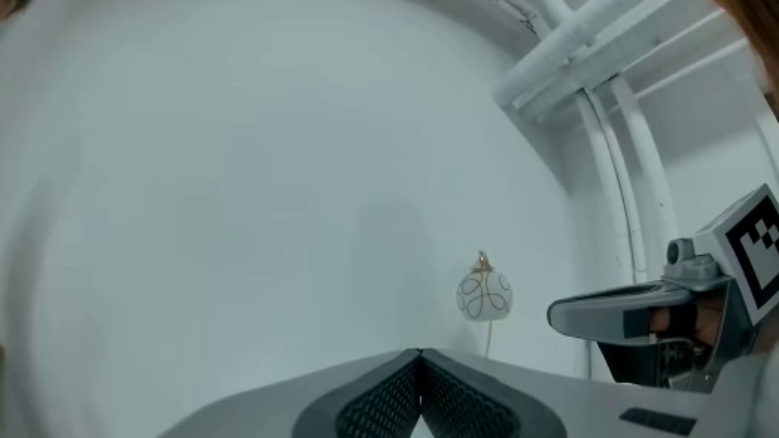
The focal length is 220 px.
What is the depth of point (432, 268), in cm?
68.1
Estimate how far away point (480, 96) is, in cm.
95.8
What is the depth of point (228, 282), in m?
0.441
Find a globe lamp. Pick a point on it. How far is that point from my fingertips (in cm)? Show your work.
Where the fingertips would meet: pixel (432, 344), depth ~ 11.0 cm
Globe lamp: pixel (483, 294), depth ~ 45.9 cm
Ahead = object depth - fingertip depth = 45.9 - 11.0 = 34.9 cm
Right of the fingertips ~ 13.2 cm
Down from the fingertips ~ 5.8 cm
Total distance = sqrt(ahead**2 + right**2 + down**2) = sqrt(34.9**2 + 13.2**2 + 5.8**2) = 37.8 cm
